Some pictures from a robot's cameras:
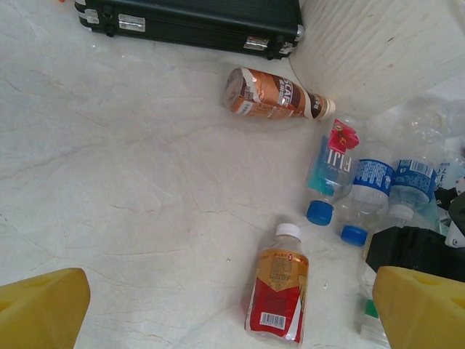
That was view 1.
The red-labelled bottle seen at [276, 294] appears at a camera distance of 29.4 centimetres.
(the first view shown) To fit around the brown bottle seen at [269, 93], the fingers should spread 5.4 centimetres.
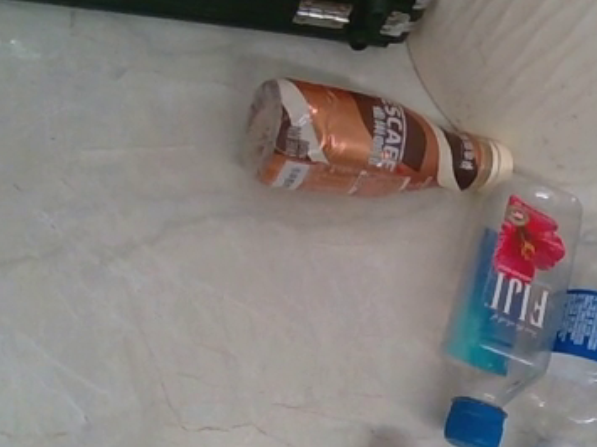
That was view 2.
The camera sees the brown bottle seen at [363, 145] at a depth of 35.4 centimetres.
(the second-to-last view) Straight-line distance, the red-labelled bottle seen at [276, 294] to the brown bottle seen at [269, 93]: 23.7 centimetres.
